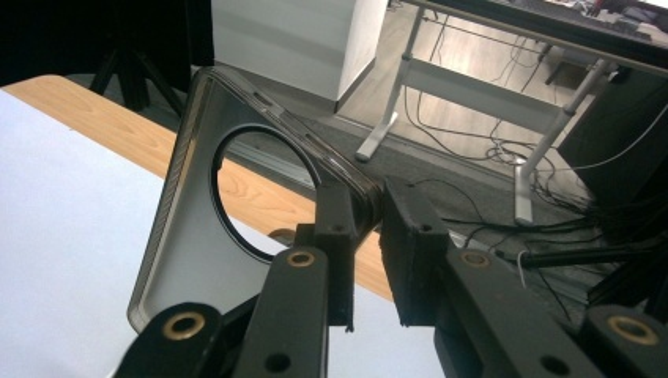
In this image, the depth of the surface at (538,219) is roughly 1.51 m.
From the surface at (538,219) to the surface at (378,317) it is 1.44 m.
The surface at (517,185) and the surface at (594,197) sit about 0.31 m from each other.
The surface at (429,235) has a depth from the camera of 0.07 m.
The camera sees the surface at (517,185) at a depth of 1.62 m.
